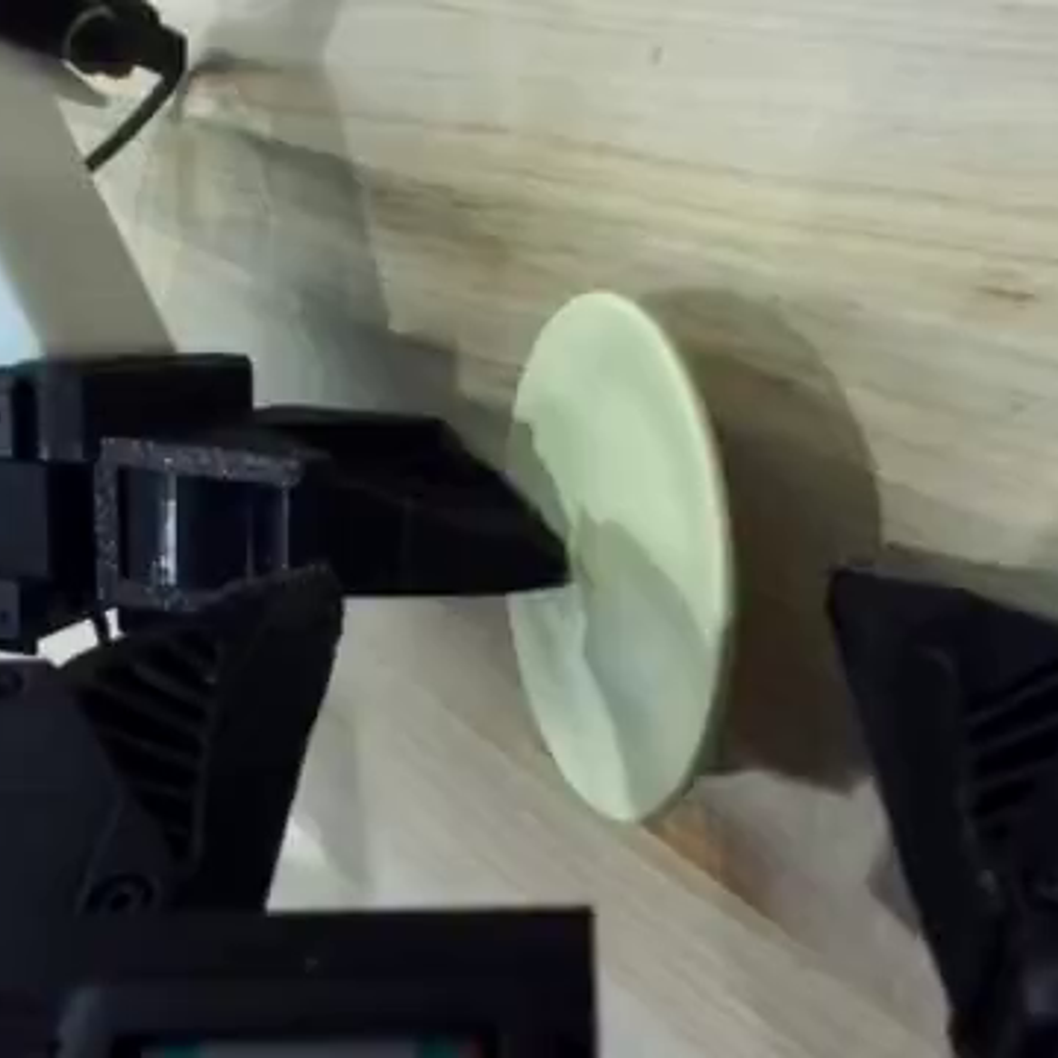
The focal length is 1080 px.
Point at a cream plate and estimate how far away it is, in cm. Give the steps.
Position in the image: (612, 459)
Endpoints: (612, 294), (631, 817)
Size in the image = √((631 − 612)² + (817 − 294)²) = 523 px
Actual size ≈ 11.0 cm
Distance = focal length × actual size ÷ size in the image = 1080 × 11.0 ÷ 523 = 22.7 cm
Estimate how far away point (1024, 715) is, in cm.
17.2
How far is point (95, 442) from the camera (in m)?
0.235
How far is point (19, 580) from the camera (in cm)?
23.8
